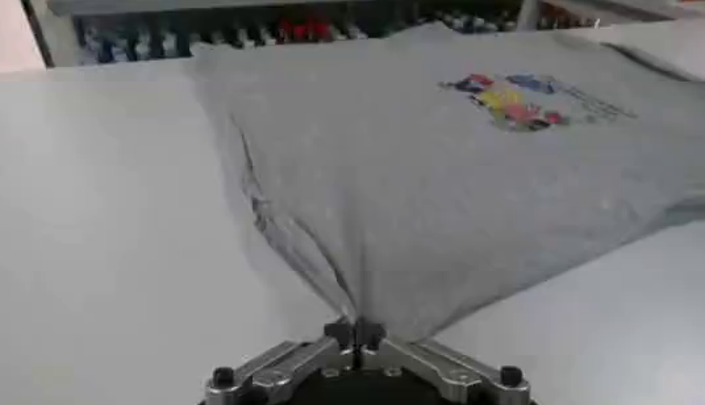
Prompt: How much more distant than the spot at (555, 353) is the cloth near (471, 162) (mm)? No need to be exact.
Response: 145 mm

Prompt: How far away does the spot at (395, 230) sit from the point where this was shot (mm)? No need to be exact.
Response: 293 mm

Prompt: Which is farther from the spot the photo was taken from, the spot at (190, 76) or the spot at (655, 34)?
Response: The spot at (655, 34)

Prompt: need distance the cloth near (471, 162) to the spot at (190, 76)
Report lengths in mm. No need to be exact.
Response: 346 mm

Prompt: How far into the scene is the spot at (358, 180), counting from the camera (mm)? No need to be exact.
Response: 339 mm

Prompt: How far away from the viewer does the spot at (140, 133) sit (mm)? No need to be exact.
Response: 400 mm

